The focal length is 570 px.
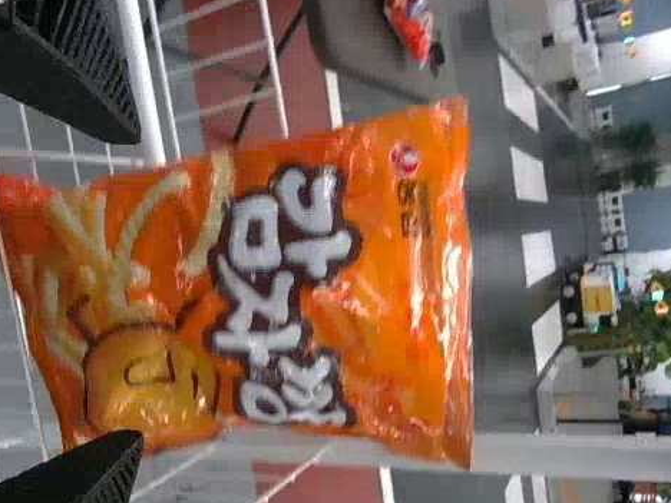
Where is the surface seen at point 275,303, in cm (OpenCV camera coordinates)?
(-2.6, 2.3, 24.6)

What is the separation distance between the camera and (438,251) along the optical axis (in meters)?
0.254

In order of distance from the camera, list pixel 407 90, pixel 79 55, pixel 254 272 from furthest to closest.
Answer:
1. pixel 407 90
2. pixel 254 272
3. pixel 79 55

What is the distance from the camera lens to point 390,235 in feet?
0.816

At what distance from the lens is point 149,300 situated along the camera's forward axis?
25.0 centimetres

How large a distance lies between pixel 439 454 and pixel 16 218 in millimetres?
225

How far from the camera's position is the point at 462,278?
263mm

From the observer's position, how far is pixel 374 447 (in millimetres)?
283

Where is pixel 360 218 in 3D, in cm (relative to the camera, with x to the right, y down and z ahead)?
(1.1, -1.4, 24.9)

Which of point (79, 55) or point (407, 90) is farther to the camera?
point (407, 90)

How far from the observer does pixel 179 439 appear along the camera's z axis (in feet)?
0.894

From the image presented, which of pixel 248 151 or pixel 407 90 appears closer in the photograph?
pixel 248 151

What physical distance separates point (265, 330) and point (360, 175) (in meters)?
0.080

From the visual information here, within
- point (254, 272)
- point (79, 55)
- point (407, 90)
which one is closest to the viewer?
point (79, 55)

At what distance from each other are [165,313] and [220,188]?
6.0 centimetres

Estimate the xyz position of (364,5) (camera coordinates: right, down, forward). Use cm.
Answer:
(5.6, -46.5, 108.7)

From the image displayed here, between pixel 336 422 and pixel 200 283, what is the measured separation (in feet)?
0.294

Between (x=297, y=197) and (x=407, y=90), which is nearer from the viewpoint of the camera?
(x=297, y=197)

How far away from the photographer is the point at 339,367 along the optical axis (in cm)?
24.9

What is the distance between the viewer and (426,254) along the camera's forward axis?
9.91 inches

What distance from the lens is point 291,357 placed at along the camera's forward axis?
247mm

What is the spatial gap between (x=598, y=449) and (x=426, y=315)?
3.98 inches

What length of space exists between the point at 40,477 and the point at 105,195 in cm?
15.6
